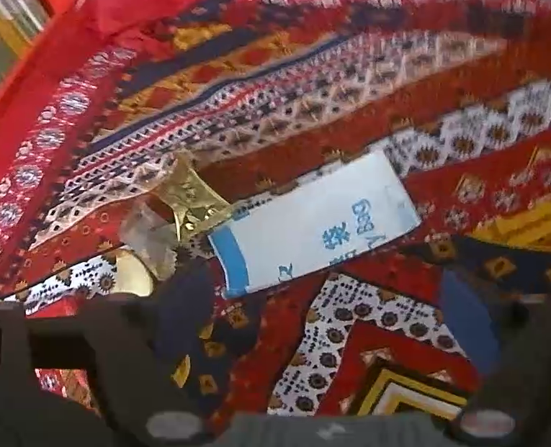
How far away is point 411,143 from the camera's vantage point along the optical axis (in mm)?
317

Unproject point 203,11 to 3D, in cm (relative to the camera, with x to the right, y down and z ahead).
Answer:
(-7.0, -19.4, 46.9)

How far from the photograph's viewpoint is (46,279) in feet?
1.29

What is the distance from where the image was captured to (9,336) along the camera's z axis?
79 millimetres

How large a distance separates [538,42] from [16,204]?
439 millimetres

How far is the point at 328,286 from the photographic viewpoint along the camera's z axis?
0.963 ft

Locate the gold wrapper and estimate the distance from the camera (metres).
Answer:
(190, 199), 0.338 metres

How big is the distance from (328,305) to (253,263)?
56 millimetres

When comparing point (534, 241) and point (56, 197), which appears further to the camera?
point (56, 197)

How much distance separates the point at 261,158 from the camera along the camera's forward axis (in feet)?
1.18

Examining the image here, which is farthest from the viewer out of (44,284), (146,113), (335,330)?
(146,113)

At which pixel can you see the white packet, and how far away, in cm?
(317, 224), 31.5 cm

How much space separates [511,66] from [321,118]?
132mm

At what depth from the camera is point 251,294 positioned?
1.018 feet

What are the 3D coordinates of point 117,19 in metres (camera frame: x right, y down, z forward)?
(-0.158, -0.192, 0.480)

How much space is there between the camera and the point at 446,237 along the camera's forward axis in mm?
281

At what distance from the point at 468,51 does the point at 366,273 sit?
169 mm

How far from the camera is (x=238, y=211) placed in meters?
0.34

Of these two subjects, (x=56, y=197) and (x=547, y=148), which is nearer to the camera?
(x=547, y=148)
